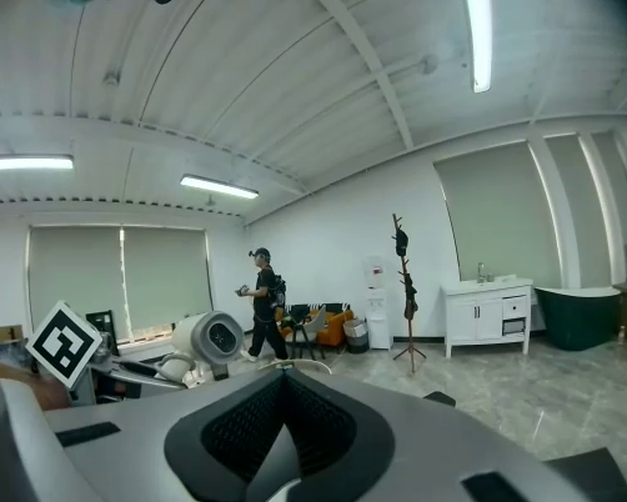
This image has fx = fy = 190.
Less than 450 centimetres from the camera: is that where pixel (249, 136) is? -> Yep.
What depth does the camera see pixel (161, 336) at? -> Roughly 228 centimetres.
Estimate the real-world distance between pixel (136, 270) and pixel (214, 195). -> Roughly 178 centimetres.
